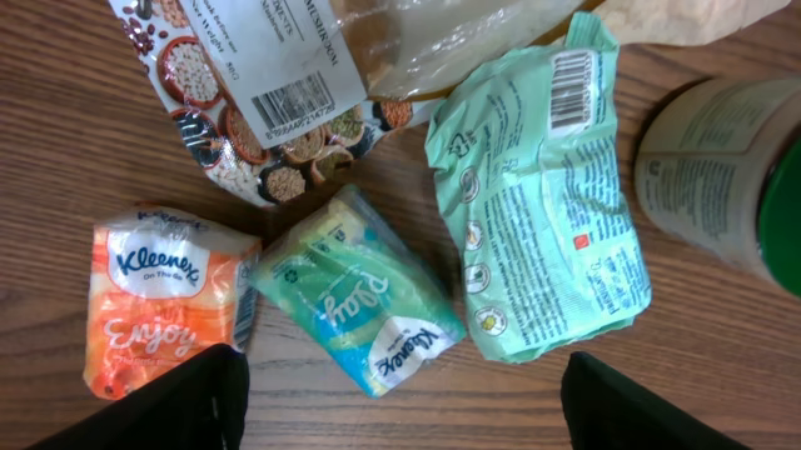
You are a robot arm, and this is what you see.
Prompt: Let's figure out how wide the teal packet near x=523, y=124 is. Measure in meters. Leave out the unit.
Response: 0.066

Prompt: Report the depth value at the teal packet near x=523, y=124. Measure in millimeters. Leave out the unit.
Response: 138

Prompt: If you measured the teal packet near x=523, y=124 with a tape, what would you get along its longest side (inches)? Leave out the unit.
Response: 4.4

